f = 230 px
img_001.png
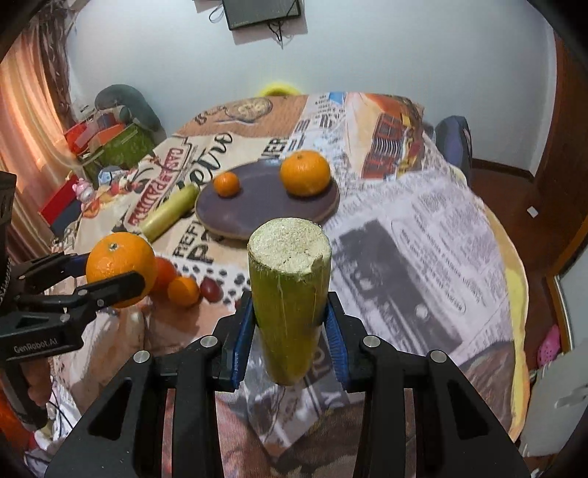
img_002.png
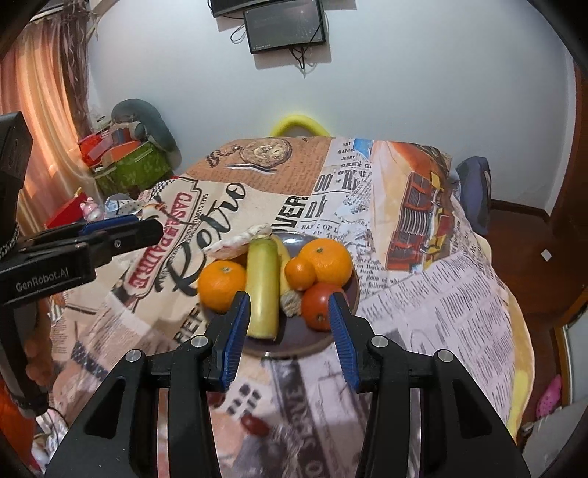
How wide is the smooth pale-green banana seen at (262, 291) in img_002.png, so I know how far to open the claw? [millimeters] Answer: 36
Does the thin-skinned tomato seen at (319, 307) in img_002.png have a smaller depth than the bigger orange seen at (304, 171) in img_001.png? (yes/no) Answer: yes
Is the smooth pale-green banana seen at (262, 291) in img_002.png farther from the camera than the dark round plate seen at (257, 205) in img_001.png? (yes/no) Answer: no
